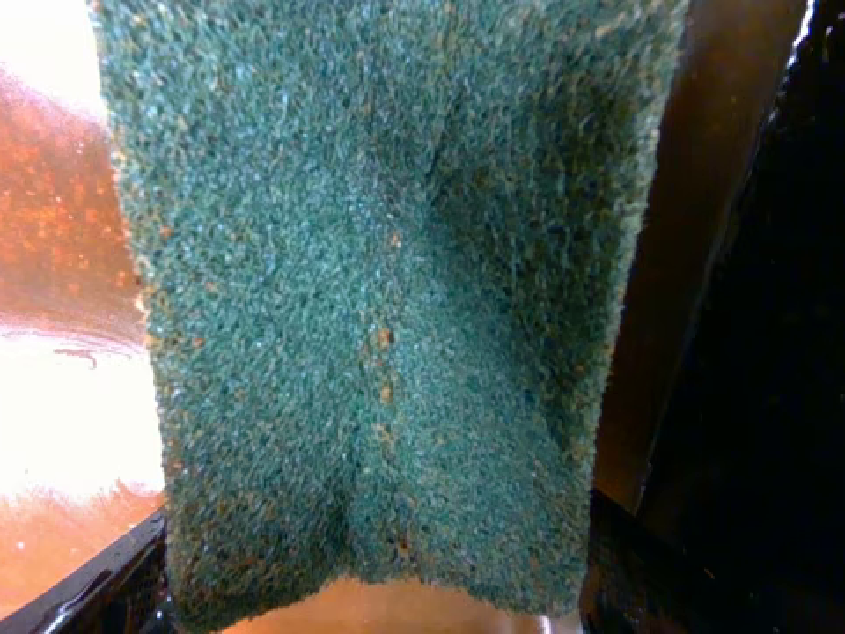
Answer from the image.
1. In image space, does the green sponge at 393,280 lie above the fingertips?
Yes
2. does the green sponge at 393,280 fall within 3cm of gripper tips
No
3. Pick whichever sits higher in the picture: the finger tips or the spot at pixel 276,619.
The finger tips
